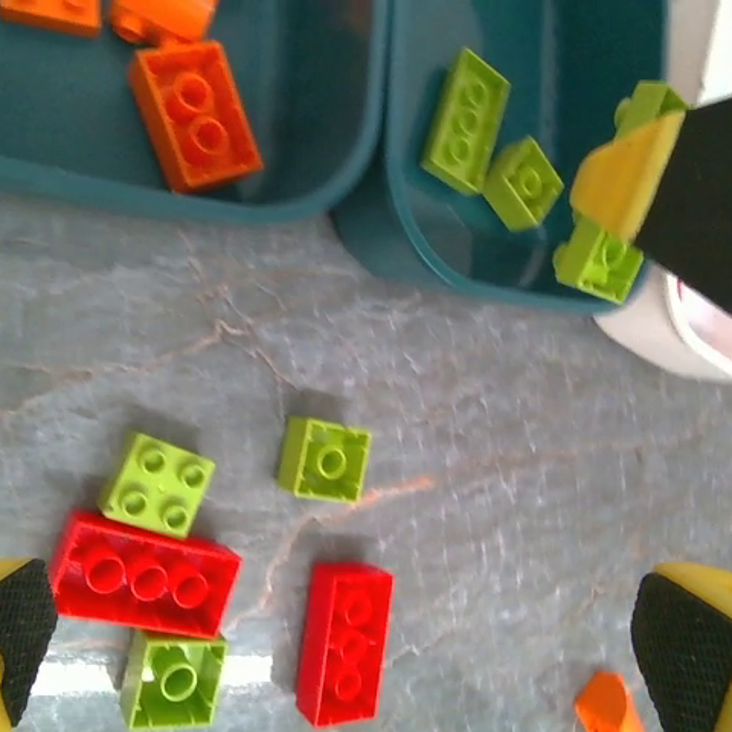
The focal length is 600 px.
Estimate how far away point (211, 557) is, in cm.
23.0
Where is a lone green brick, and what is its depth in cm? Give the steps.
Pixel: (324, 459)
Endpoints: (281, 453), (367, 468)
Span in pixels = √((367 - 281)² + (468 - 453)²) = 87 px
True span ≈ 3.7 cm
Depth = focal length · true span / span in pixels = 600 · 3.7 / 87 = 25.5 cm
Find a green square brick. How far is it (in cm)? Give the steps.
Pixel: (159, 484)
Endpoints: (117, 471), (198, 504)
Span in pixels = √((198 - 117)² + (504 - 471)²) = 87 px
True span ≈ 3.2 cm
Depth = focal length · true span / span in pixels = 600 · 3.2 / 87 = 22.1 cm
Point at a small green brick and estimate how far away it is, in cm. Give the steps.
Pixel: (176, 679)
Endpoints: (123, 679), (219, 687)
Span in pixels = √((219 - 123)² + (687 - 679)²) = 96 px
True span ≈ 3.6 cm
Depth = focal length · true span / span in pixels = 600 · 3.6 / 96 = 22.5 cm
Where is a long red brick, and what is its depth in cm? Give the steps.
Pixel: (145, 572)
Endpoints: (53, 558), (228, 601)
Span in pixels = √((228 - 53)² + (601 - 558)²) = 180 px
True span ≈ 6.6 cm
Depth = focal length · true span / span in pixels = 600 · 6.6 / 180 = 22.0 cm
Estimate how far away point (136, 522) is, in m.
0.215
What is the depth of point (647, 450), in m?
0.399
